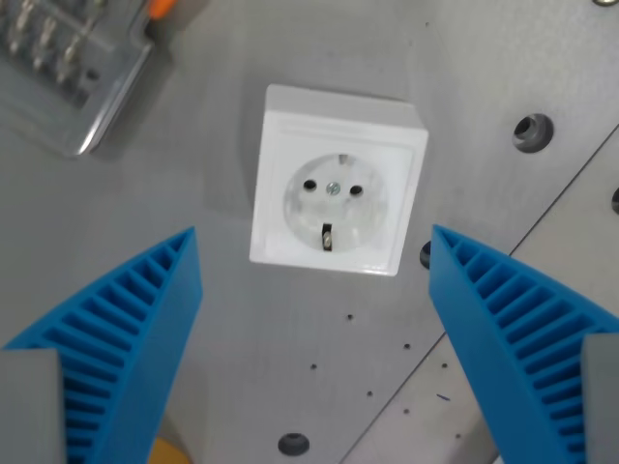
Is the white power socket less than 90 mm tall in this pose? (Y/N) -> Y.
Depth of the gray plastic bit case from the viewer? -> 230 mm.
